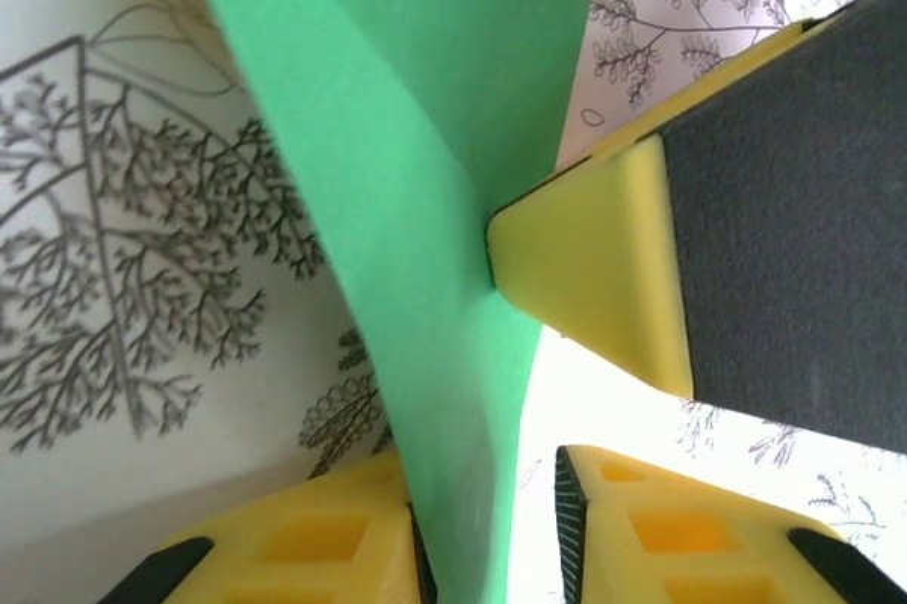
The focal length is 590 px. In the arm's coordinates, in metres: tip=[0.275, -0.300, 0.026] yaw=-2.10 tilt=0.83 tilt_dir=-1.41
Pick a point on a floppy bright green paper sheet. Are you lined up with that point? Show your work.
Floppy bright green paper sheet: at (404, 26)
Where the gripper would land if lowered straight down: (479, 462)
Gap right in the picture ≈ -0.013 m
Gap up in the picture ≈ 0.071 m
Picture right, in the arm's axes = (cos(yaw), sin(yaw)) = (cos(-2.10), sin(-2.10)) = (-0.505, -0.863)
Picture up, in the arm's axes = (-sin(yaw), cos(yaw)) = (0.863, -0.505)
Move = gap right · picture right + gap up · picture up = -0.013 · (-0.505, -0.863) + 0.071 · (0.863, -0.505) = (0.068, -0.025) m
Goal = tip + move = (0.275, -0.300) + (0.068, -0.025) = (0.343, -0.325) m
Distance to move = √(0.068² + (-0.025)²) = 0.072 m
Lined up (within 0.02 m)? 0.072 ≥ 0.02, so no
